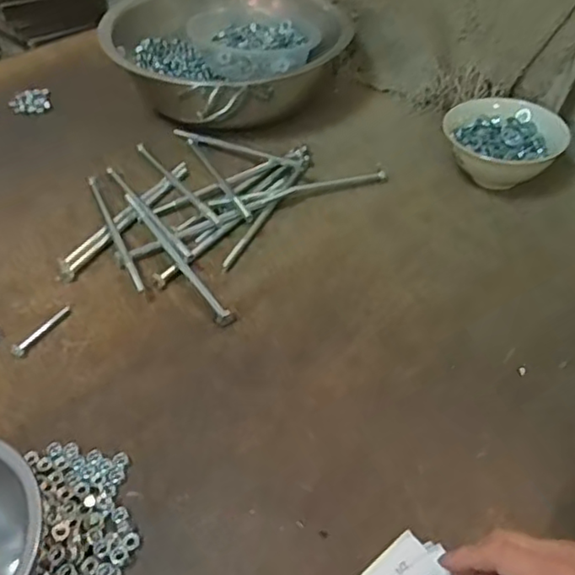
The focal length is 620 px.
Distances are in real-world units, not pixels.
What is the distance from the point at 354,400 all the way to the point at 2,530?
30.1 centimetres

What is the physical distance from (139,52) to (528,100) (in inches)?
22.96

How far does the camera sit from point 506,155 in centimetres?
74.6

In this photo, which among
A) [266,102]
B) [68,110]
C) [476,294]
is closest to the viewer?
[476,294]

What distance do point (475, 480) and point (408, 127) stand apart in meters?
0.53

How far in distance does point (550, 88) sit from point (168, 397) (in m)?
0.59

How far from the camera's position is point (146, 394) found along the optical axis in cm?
56.7

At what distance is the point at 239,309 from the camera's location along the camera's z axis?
639 millimetres

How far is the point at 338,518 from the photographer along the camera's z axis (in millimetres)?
480

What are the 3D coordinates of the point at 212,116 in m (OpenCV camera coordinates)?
(-0.102, -0.234, 0.867)

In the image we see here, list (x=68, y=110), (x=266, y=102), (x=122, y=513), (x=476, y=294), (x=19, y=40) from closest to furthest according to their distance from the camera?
(x=122, y=513)
(x=476, y=294)
(x=266, y=102)
(x=68, y=110)
(x=19, y=40)

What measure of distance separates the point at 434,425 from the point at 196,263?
1.032 ft

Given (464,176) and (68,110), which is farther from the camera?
(68,110)

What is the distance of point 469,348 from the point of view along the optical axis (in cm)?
59.2

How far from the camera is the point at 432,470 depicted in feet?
1.65

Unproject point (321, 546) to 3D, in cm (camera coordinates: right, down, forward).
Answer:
(2.6, 19.7, 46.2)

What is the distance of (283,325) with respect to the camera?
24.47 inches

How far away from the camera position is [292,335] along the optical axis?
0.61 m

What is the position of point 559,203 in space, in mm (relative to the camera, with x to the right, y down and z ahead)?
(329, -101, 738)

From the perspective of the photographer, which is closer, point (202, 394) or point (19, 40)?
point (202, 394)

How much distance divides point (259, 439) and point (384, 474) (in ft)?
0.36

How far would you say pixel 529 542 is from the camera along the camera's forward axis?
1.282 feet
